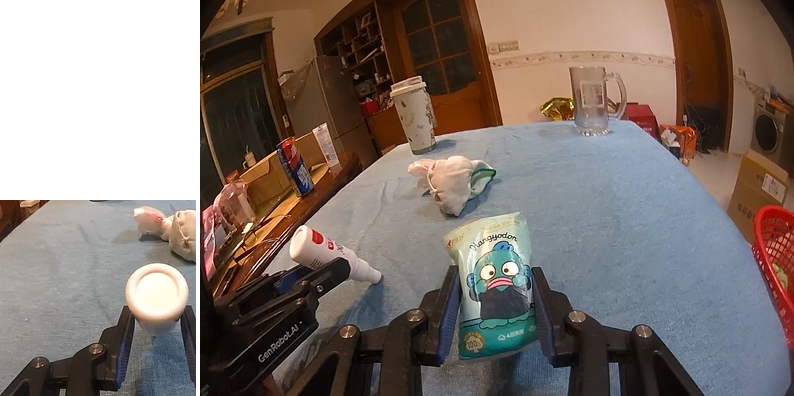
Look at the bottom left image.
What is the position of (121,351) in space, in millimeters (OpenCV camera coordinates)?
(9, 23, 81)

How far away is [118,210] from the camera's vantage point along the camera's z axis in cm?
39.6

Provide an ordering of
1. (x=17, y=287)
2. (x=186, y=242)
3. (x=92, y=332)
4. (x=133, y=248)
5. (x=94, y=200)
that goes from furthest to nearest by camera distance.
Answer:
(x=94, y=200) > (x=133, y=248) > (x=17, y=287) > (x=186, y=242) > (x=92, y=332)

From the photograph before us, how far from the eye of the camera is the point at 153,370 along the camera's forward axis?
0.476 feet

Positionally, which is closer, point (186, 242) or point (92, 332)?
point (92, 332)

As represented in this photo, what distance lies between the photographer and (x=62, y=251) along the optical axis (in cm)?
29.4

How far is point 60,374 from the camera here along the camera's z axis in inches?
3.05

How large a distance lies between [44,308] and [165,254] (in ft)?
0.576

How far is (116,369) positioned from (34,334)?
13.6cm

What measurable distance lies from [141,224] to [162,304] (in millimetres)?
220

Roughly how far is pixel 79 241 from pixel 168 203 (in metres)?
0.259

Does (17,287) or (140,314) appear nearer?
(140,314)

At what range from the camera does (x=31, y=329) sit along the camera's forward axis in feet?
0.635

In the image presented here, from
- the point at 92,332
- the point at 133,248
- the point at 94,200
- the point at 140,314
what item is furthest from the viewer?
the point at 94,200

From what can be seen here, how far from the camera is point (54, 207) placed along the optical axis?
452mm

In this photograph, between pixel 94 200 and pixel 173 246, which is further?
pixel 94 200

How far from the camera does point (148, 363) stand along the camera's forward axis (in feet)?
0.495

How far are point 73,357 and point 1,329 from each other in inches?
6.00

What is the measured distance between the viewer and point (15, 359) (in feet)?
0.555

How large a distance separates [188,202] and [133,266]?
1.017 ft

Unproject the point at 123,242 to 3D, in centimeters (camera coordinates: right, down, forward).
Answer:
(3.8, -8.7, 29.2)

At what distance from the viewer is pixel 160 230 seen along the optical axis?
26.9 cm

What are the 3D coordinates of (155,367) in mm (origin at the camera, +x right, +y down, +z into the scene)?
(43, 59, 147)
